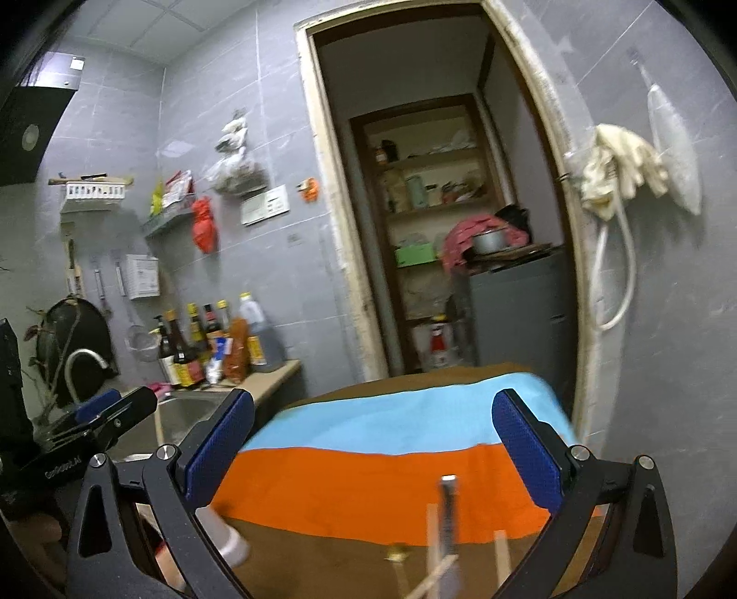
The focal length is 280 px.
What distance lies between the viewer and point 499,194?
5.525ft

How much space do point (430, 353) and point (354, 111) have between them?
185.2 centimetres

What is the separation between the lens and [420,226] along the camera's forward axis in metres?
2.005

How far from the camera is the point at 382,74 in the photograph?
1.618 metres

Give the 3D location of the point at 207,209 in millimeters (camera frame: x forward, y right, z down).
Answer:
(806, -556, -343)

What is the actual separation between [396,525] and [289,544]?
0.409 feet

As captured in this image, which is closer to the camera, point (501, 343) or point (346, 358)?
point (346, 358)

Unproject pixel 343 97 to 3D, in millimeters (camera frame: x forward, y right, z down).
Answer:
(1737, -206, -1645)

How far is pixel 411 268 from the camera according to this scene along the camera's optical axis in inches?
79.90

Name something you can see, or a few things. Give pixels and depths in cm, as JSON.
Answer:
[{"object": "metal utensil", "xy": [447, 516], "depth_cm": 24.0}]

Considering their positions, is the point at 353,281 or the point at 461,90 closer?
the point at 353,281

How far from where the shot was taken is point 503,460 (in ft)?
0.977

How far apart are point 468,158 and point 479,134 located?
0.739 feet

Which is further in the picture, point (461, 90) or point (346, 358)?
point (461, 90)

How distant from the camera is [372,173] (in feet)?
6.155

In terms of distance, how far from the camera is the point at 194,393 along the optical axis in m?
0.737

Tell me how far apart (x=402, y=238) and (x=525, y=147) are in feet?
3.672

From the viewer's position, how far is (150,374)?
0.784m
